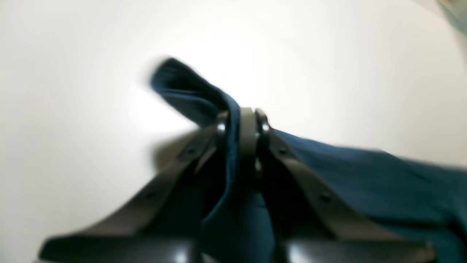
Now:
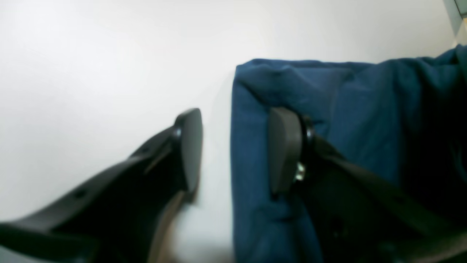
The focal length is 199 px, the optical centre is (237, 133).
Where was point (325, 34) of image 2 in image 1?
[370, 124]
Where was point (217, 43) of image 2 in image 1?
[311, 126]
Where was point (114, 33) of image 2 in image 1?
[270, 119]
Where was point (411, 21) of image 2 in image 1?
[438, 118]
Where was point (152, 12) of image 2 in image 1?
[284, 112]
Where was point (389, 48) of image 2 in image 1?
[419, 135]
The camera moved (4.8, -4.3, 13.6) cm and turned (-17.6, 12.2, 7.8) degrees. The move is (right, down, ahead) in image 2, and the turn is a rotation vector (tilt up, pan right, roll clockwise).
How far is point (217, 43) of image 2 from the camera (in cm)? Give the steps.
In image 1: (311, 126)
Lens distortion: small
Without the rotation = (311, 126) rotated by (17.6, -12.2, -7.8) degrees = (263, 57)
Shift in x = 263 - 217 = 46 px
Pixels from centre = 263 - 237 = 26 px
Depth = (focal length · move right - pixels from centre · move ahead) / shift = (199 · 4.8 - 26 · 13.6) / 46 = (955.2 - 353.6) / 46 = 601.6 / 46 = 13.1 cm
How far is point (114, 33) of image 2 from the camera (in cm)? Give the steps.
In image 1: (270, 119)
Lens distortion: small
Without the rotation = (270, 119) rotated by (17.6, -12.2, -7.8) degrees = (221, 53)
Shift in x = 221 - 114 = 107 px
Pixels from centre = 221 - 237 = -16 px
Depth = (focal length · move right - pixels from centre · move ahead) / shift = (199 · 4.8 - (-16) · 13.6) / 107 = (955.2 - (-217.6)) / 107 = 1172.8 / 107 = 11.0 cm
